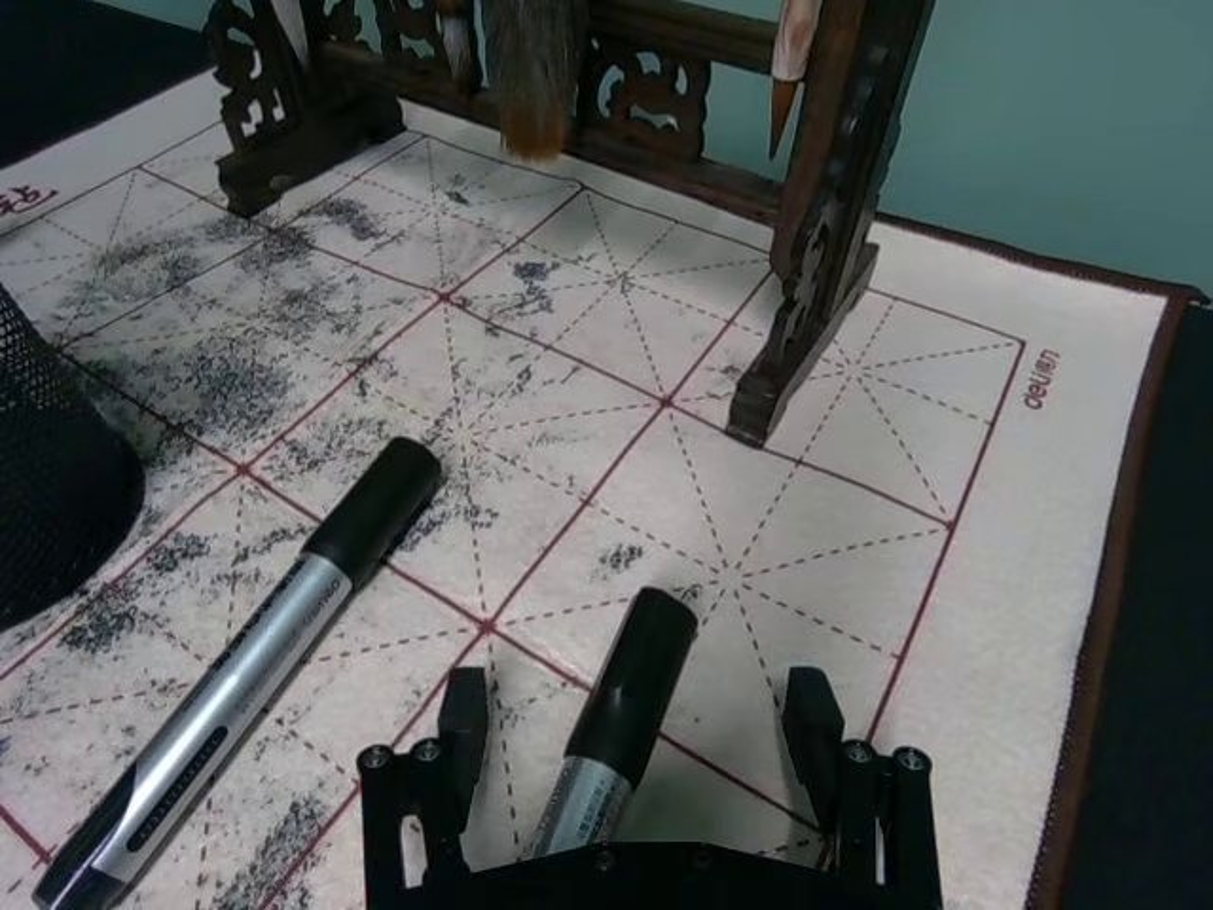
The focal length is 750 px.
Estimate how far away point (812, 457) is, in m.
0.244
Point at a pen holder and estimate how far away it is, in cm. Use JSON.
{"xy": [69, 473], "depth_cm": 20.6}
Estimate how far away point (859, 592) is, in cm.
21.2
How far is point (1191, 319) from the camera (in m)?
0.281
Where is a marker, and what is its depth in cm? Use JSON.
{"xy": [95, 871], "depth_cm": 15.7}
